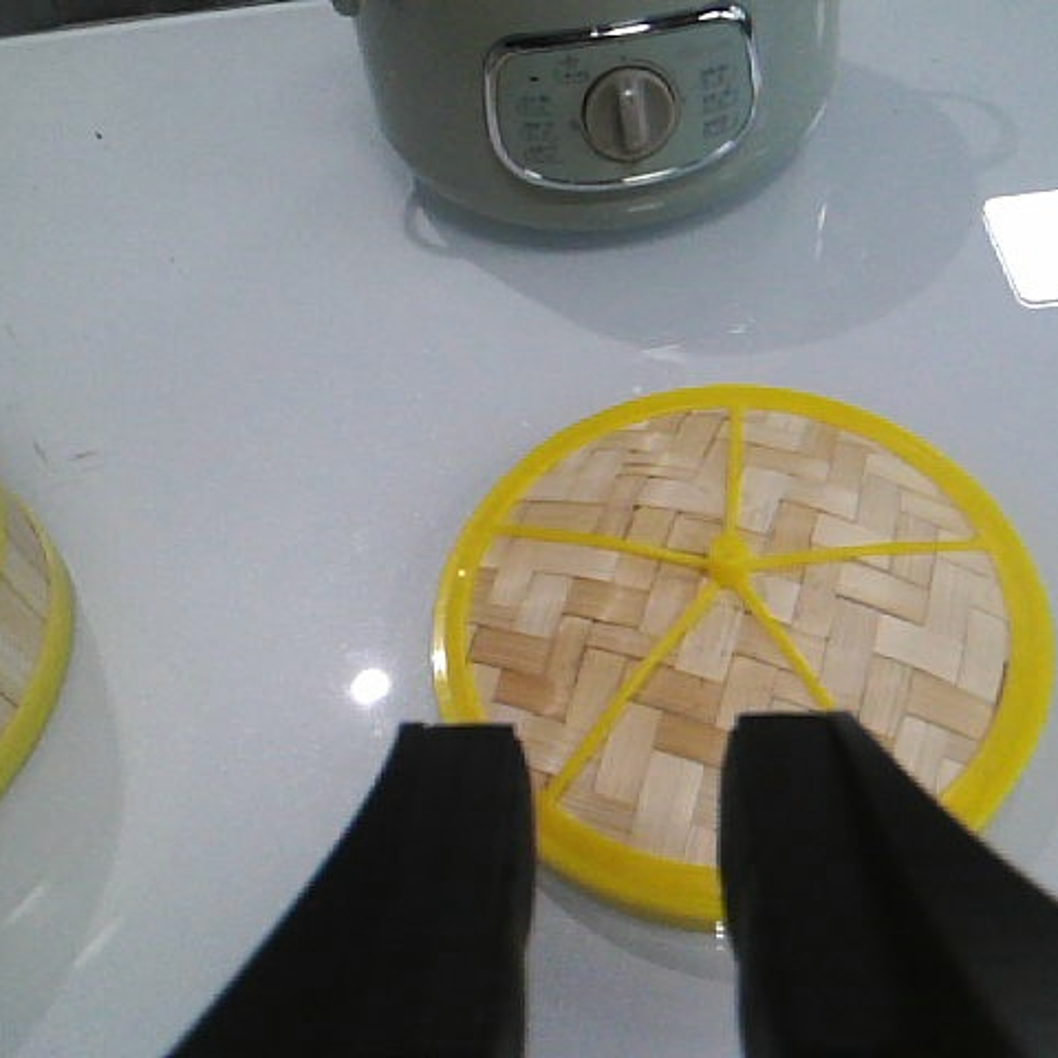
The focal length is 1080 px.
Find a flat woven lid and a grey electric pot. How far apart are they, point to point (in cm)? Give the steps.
Flat woven lid: pixel (748, 631), depth ≈ 37.2 cm
Grey electric pot: pixel (605, 100), depth ≈ 46.6 cm
Offset across the image ≈ 22.2 cm
Depth offset = 46.6 - 37.2 = 9.4 cm
Distance = √(offset across the image² + depth offset²) = √(22.2² + 9.4²) = 24.1 cm
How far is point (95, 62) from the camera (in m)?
0.70
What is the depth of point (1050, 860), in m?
0.35
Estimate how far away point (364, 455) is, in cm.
48.1
